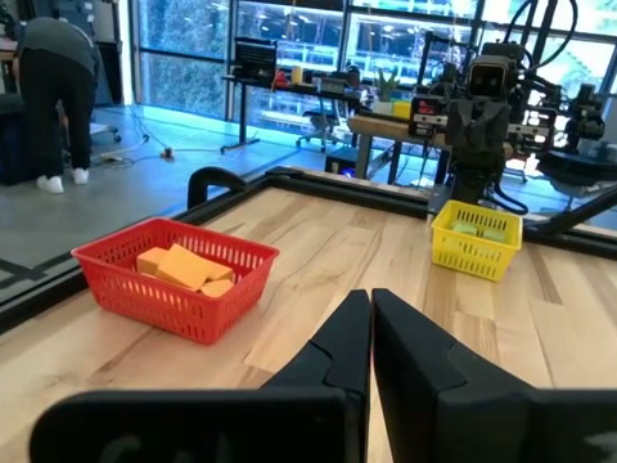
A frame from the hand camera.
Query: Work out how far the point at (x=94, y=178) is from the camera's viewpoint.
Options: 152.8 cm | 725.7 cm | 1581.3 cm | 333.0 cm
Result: 333.0 cm
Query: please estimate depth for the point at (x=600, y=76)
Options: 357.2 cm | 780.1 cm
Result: 357.2 cm
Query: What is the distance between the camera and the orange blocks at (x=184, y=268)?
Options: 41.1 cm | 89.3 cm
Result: 41.1 cm
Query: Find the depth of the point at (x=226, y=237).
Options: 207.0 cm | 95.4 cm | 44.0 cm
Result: 44.0 cm
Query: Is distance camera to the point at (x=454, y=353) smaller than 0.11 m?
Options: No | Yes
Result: Yes
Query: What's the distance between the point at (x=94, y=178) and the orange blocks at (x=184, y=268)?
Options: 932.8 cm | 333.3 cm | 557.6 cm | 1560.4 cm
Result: 333.3 cm
